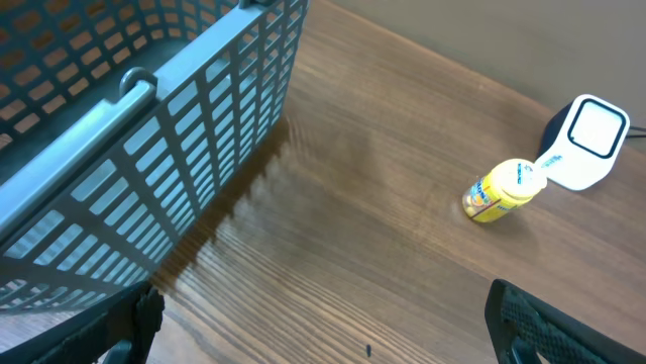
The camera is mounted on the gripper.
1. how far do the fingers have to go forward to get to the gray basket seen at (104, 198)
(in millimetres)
Approximately 102 millimetres.
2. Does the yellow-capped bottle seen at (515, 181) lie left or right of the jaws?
Right.
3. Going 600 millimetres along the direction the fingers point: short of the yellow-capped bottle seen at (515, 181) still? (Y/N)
N.
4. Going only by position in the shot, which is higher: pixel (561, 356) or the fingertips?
The fingertips.
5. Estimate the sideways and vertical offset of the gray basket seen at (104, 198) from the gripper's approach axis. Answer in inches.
Left 5.2 inches and down 0.9 inches.
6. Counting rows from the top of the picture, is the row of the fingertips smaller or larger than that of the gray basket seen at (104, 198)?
Larger.
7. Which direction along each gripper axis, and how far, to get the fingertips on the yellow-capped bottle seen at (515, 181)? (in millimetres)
Right 234 millimetres, down 101 millimetres and forward 286 millimetres.
